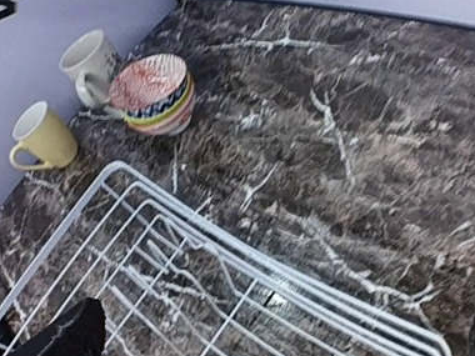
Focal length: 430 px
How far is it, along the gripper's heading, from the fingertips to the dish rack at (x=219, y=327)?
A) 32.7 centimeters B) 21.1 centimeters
B) 21.1 centimeters
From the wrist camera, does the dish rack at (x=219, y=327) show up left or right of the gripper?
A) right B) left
B) left
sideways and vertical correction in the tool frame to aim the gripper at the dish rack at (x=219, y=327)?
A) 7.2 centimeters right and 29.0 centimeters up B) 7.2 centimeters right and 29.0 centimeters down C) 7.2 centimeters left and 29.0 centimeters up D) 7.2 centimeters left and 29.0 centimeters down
D) 7.2 centimeters left and 29.0 centimeters down
